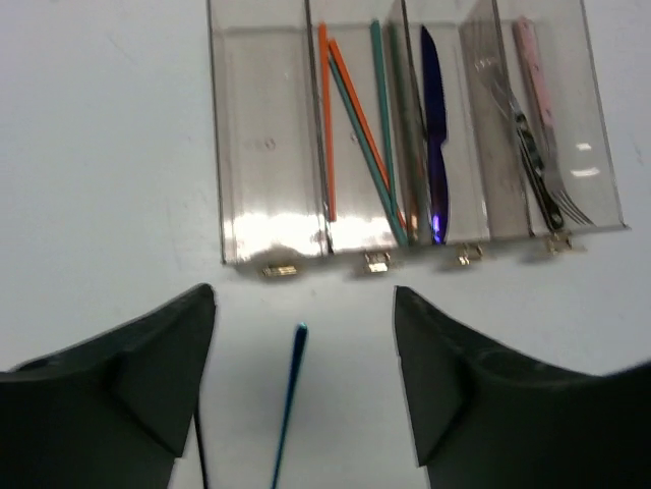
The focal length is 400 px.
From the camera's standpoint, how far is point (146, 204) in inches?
13.54

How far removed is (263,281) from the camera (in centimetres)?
34.6

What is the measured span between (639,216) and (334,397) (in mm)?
339

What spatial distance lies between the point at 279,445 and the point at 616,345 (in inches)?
12.66

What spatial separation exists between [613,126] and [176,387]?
461mm

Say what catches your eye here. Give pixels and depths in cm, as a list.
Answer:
- pinkish-handled utensil (531, 61): 37.7 cm
- dark blue-purple knife (434, 133): 36.8 cm
- dark grey fork (539, 183): 37.2 cm

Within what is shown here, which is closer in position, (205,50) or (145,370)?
(145,370)

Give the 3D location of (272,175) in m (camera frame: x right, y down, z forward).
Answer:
(-0.041, -0.064, 0.355)

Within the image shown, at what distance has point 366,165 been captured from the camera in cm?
36.4

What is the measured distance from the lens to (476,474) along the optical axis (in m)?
0.07

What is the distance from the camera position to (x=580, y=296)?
0.37 meters

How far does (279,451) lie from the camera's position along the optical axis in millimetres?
333

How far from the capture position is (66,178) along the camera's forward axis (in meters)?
0.34

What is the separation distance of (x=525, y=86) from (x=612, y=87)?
3.79 inches

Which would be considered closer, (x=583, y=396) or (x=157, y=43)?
(x=583, y=396)

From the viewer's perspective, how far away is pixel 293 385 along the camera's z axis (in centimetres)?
34.0

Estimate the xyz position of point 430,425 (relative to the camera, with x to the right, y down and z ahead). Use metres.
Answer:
(0.027, 0.043, 0.096)

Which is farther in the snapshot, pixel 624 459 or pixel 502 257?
pixel 502 257
